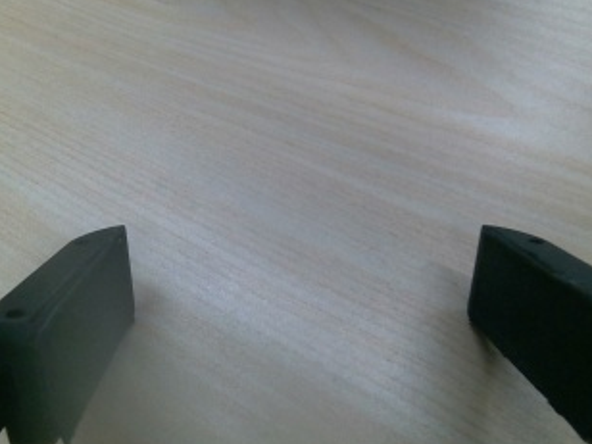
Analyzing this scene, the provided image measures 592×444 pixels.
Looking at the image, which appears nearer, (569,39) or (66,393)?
(66,393)

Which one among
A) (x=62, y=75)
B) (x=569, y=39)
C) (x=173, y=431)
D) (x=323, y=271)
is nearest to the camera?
(x=173, y=431)

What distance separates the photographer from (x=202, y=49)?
152 millimetres

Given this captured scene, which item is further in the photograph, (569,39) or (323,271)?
(569,39)

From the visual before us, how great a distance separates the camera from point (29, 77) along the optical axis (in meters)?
0.140

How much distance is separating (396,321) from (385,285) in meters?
0.010

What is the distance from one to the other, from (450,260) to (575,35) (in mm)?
114

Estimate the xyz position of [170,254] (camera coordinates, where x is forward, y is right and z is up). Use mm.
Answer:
(113, -35, -9)

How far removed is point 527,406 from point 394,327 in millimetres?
34

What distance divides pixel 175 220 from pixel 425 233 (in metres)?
0.072

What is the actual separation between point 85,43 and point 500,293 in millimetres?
157

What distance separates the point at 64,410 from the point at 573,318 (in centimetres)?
8.2

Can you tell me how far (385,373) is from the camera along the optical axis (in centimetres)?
10.4

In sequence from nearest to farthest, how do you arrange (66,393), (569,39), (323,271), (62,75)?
1. (66,393)
2. (323,271)
3. (62,75)
4. (569,39)

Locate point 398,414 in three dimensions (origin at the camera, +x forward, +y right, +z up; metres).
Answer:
(0.099, 0.024, -0.045)

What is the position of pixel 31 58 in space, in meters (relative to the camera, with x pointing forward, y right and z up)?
(0.144, -0.096, 0.060)

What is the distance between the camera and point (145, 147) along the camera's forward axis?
0.130 metres

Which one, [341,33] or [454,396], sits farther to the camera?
[341,33]

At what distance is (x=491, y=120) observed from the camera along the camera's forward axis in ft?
0.474

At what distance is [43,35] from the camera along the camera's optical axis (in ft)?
0.489

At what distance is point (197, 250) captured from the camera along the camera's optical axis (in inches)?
4.51

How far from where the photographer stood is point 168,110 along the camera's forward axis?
13.7 cm

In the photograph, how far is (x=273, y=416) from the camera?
97 millimetres
